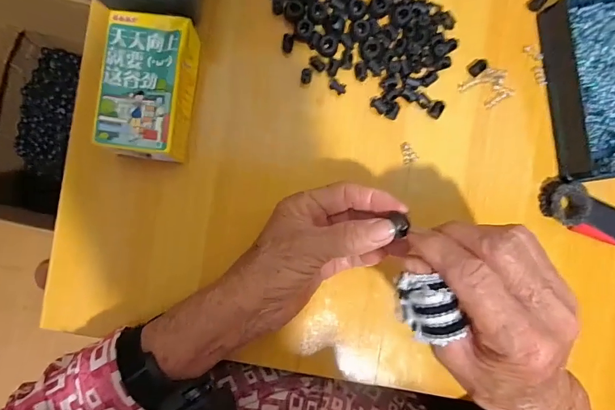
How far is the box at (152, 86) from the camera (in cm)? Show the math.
Opposite edges: (154, 14), (136, 156)
Real span ~ 11.7 cm
Apparent span = sqrt((154 - 136)**2 + (156 - 14)**2) = 143 px
Focal length ~ 370 px
Depth = focal length * real span / apparent span = 370 * 11.7 / 143 = 30.3 cm
